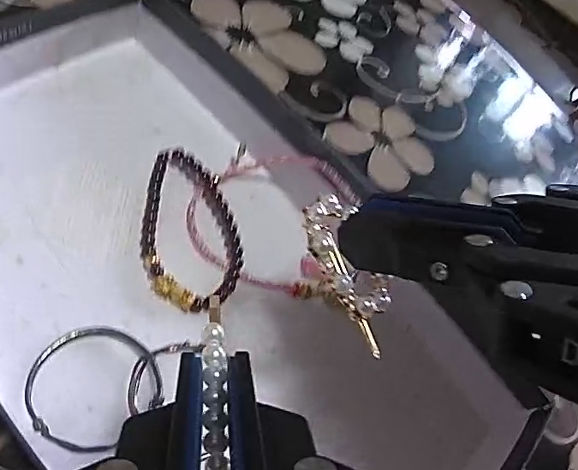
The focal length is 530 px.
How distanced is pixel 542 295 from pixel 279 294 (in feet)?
0.45

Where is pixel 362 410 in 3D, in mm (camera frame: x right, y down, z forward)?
(32, 73, 211)

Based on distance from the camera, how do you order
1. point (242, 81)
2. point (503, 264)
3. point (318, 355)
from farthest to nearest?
point (242, 81) → point (318, 355) → point (503, 264)

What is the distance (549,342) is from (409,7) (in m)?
0.40

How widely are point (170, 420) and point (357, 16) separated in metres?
0.36

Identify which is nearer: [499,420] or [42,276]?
[42,276]

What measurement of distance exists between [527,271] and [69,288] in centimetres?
16.1

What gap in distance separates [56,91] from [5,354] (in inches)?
5.46

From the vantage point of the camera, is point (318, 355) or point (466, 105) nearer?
point (318, 355)

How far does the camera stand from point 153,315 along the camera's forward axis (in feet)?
0.65

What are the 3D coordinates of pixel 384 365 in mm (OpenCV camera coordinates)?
(43, 57, 226)

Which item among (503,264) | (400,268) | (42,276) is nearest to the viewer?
(503,264)

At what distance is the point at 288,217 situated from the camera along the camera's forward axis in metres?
0.25

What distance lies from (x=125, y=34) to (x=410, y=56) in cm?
21.1

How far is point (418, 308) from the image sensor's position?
0.24 meters

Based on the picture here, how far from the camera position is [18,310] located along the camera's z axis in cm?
17.9

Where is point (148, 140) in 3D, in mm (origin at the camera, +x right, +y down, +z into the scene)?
(-67, -46, 244)

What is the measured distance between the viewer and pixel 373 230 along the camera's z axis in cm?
15.3

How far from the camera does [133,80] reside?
0.26m

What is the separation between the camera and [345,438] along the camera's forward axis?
20.2cm

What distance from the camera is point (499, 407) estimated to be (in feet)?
0.74

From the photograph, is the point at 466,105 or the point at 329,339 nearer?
the point at 329,339

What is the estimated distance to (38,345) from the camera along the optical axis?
0.18 metres
